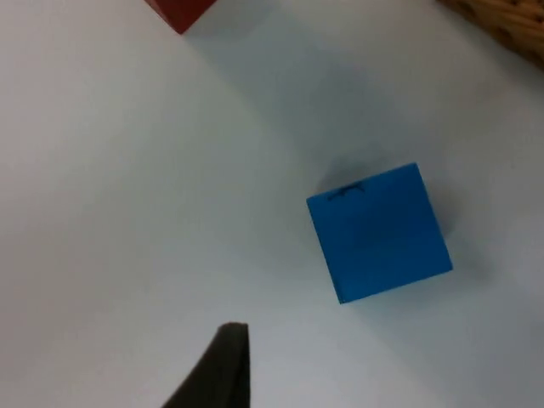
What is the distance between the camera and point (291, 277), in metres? 0.268m
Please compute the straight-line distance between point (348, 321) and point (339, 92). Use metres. 0.119m
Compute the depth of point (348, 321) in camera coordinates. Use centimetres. 26.5cm
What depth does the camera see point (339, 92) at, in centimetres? 27.3cm
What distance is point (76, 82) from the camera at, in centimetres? 28.6cm
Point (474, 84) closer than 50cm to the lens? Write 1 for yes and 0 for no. 1
